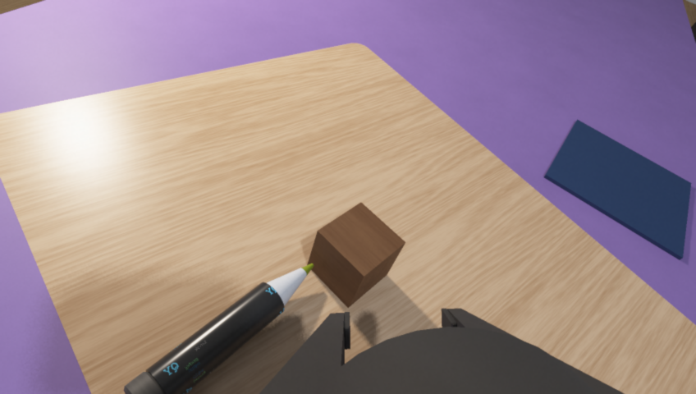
Query: Could you estimate how far the tile at pixel (624,186) is from the camera? I need it in cm. Reply in plain English.
Result: Close to 34.4 centimeters.
Query: Say how far point (661,81) is from point (302,180). I need it in cm. Reply in plain English.
Result: ~49.1 centimeters
Query: Depth of the marker at pixel (218,338) from the viewer? I need it in cm. Reply in plain English.
Result: About 17.7 centimeters from the camera.
Query: Estimate the distance between the camera and the block at pixel (354,253). I need it in cm. Reply in plain English.
Result: Roughly 20.3 centimeters.
Query: How long would a straight line from the tile at pixel (624,186) to the marker at pixel (218,338) be? I need it in cm. Reply in plain English.
Result: It's about 33.0 centimeters.
